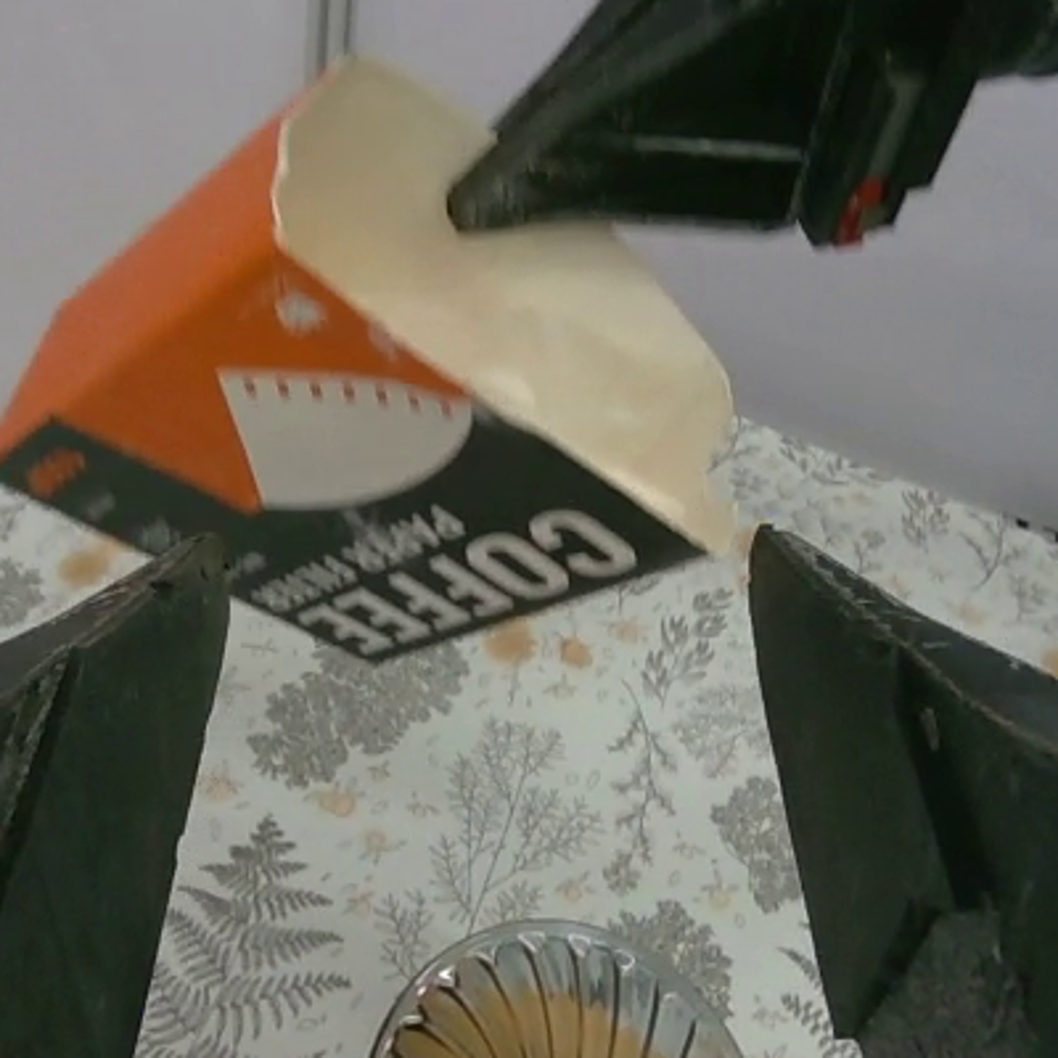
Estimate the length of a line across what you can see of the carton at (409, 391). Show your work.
Real size: about 11.3 cm
Opposite edges: (294, 622), (487, 236)
Size in the image = sqrt((487 - 294)^2 + (622 - 236)^2) = 432 px
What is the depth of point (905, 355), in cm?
80.4
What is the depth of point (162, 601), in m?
0.121
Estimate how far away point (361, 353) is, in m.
0.201
